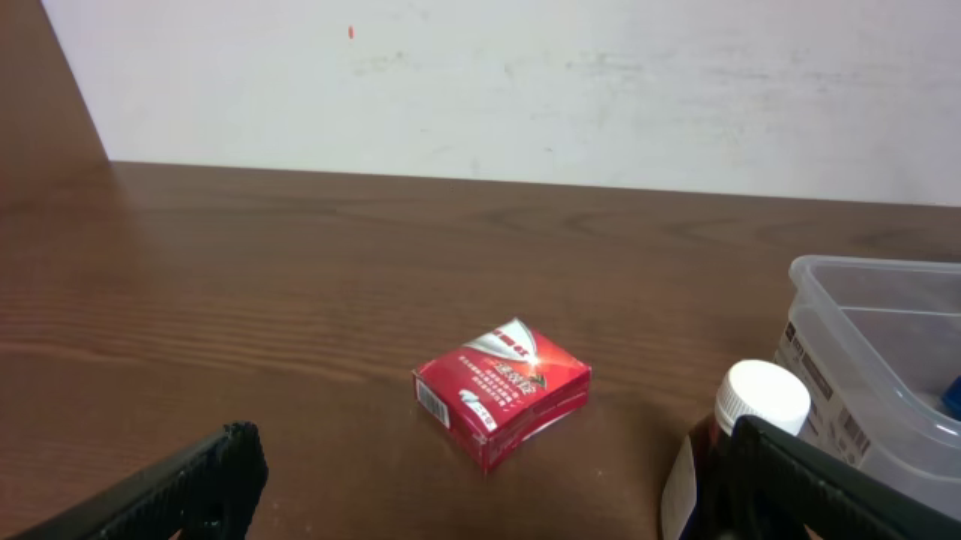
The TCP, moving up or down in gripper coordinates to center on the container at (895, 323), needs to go 93 mm down.
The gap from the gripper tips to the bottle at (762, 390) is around 139 mm.
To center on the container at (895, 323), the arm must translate right.
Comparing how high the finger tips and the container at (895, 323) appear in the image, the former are lower.
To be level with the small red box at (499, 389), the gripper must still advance 149 mm.
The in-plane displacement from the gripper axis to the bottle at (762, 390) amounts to 106 mm to the right and 50 mm down.
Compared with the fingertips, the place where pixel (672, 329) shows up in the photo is higher.
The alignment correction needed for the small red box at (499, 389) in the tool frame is 9 mm to the right and 110 mm down.
